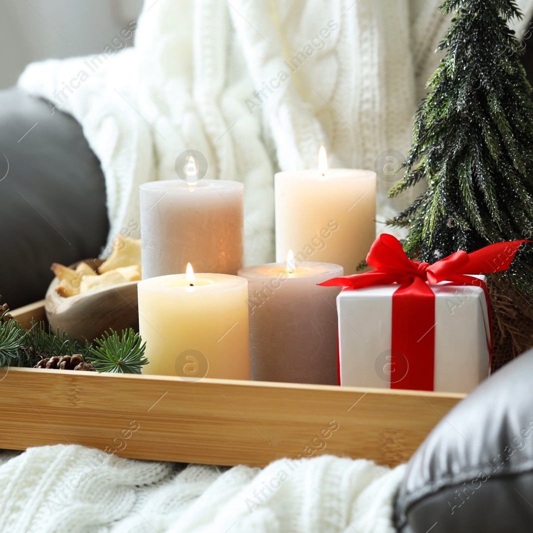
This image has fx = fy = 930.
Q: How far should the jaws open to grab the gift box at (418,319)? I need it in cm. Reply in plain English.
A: The physical width of the gift box at (418,319) comes out to 11.2 cm.
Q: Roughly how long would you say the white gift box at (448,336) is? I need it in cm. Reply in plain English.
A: The estimate for the length of the white gift box at (448,336) is 9.8 cm.
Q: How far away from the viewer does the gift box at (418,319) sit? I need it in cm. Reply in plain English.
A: The depth of the gift box at (418,319) is 60.0 cm.
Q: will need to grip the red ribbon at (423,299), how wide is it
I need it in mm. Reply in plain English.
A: The breadth of the red ribbon at (423,299) is about 117 mm.
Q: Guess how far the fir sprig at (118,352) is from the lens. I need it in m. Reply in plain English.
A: The distance from the camera to the fir sprig at (118,352) is 0.617 m.
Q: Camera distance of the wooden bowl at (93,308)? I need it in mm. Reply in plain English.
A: Seen from the camera, the wooden bowl at (93,308) lies at a depth of 701 mm.
